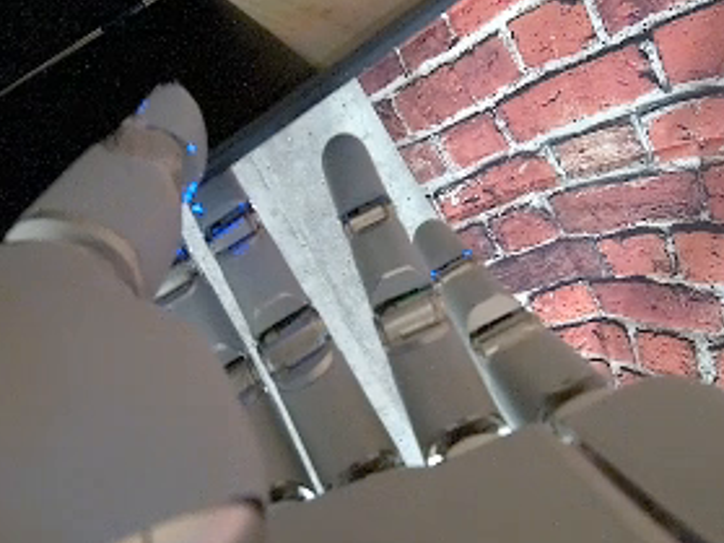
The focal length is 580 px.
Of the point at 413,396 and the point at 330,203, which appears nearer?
the point at 413,396

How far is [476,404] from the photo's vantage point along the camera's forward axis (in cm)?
11.3

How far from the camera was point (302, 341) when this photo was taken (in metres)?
0.130

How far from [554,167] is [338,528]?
0.756m

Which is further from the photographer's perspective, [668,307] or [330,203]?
[330,203]

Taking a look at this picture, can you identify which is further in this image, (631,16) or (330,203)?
(330,203)

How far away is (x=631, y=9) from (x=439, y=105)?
0.828ft

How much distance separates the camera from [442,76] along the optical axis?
77.5 cm

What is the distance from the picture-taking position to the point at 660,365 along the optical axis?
815 millimetres

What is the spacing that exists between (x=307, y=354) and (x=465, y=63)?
681 mm

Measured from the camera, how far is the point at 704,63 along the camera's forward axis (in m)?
0.591

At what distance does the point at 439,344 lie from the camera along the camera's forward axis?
12.3cm

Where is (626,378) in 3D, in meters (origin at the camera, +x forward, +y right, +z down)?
(0.880, 0.378, 0.147)

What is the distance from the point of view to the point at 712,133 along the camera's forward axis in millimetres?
616

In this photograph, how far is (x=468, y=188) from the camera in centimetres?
85.7

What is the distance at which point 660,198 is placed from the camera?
27.41 inches

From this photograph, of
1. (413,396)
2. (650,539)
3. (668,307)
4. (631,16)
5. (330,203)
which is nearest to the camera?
(650,539)

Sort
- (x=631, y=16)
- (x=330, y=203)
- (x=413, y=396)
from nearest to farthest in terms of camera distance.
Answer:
1. (x=413, y=396)
2. (x=631, y=16)
3. (x=330, y=203)

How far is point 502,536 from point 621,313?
2.772 feet

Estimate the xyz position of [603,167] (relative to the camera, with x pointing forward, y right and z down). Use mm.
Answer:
(724, 276, -107)

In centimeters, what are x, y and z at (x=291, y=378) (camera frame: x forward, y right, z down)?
(12.6, -1.6, 2.2)

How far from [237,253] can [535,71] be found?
2.097 feet

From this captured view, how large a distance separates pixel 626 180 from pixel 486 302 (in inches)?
25.62
